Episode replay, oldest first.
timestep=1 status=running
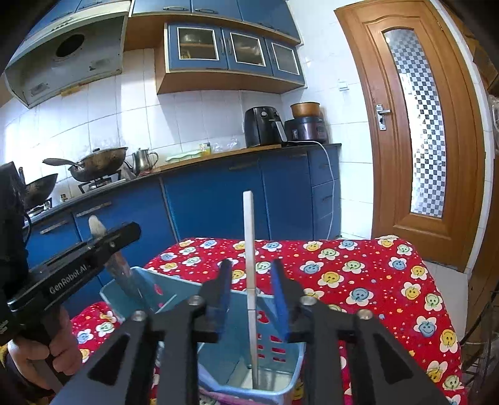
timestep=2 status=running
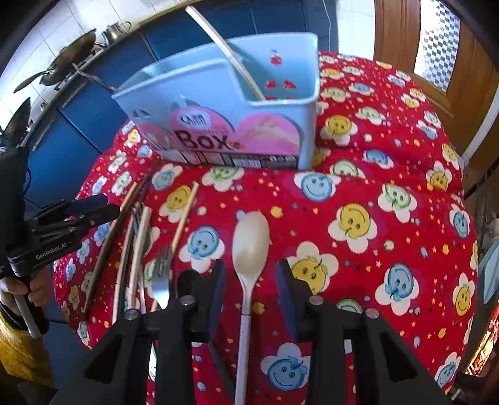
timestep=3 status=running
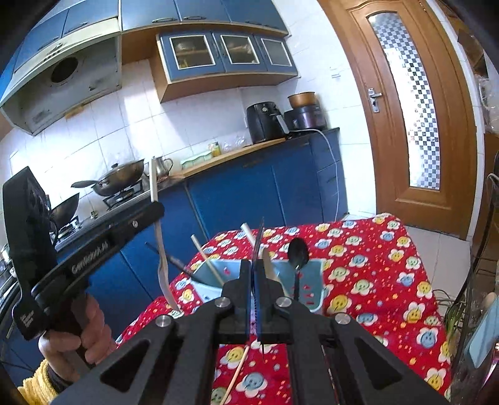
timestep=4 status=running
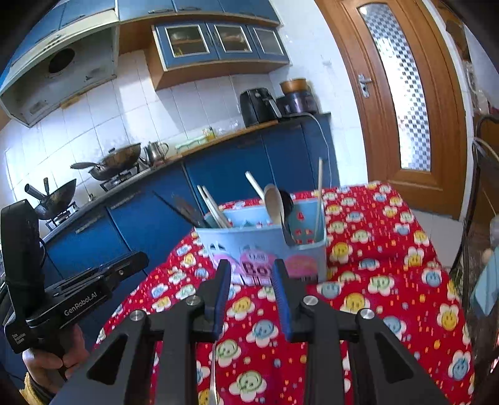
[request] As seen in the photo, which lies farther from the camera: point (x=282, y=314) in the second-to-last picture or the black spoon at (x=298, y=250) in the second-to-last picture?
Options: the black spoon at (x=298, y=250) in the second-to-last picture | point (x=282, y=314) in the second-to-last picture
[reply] the black spoon at (x=298, y=250) in the second-to-last picture
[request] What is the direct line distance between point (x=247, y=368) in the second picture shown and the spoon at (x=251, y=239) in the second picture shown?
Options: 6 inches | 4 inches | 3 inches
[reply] 4 inches
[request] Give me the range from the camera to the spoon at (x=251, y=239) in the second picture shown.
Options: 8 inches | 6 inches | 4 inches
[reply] 6 inches
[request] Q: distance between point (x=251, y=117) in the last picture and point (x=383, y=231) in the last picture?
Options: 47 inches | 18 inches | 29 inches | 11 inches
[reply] 47 inches
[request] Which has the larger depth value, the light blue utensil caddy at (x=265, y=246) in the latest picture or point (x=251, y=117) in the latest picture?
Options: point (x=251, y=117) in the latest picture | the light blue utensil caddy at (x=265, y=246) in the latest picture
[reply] point (x=251, y=117) in the latest picture
